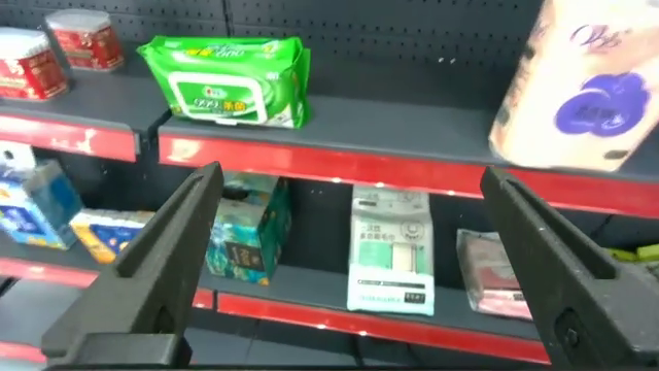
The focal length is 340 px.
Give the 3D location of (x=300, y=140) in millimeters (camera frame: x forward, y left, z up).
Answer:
(433, 34, 65)

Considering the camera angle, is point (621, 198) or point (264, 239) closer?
point (621, 198)

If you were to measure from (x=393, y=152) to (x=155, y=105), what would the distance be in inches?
14.18

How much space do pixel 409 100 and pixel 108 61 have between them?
0.525 meters

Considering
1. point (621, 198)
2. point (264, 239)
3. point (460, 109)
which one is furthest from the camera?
point (264, 239)

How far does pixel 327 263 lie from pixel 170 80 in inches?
20.97

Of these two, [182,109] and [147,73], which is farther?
[147,73]

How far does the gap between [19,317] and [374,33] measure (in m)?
1.156

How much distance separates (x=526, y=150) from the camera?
38.5 centimetres

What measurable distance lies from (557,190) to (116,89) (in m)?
0.653

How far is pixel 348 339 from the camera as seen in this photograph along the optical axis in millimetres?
1013

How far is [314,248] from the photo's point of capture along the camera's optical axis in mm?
836

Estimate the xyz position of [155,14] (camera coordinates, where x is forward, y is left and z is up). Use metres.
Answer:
(0.675, 0.342, 0.354)

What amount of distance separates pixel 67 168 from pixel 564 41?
1.059 meters

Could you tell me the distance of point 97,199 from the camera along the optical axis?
36.22 inches

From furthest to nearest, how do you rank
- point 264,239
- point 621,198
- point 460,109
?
1. point 264,239
2. point 460,109
3. point 621,198

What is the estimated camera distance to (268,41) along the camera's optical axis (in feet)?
1.374

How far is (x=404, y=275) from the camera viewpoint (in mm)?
690

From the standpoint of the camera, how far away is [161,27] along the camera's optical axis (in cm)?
68.6

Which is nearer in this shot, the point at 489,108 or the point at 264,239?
the point at 489,108

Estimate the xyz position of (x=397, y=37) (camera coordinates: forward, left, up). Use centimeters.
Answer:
(62.2, -13.1, 28.4)

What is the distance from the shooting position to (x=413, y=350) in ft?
3.233

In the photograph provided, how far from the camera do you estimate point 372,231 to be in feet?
2.391
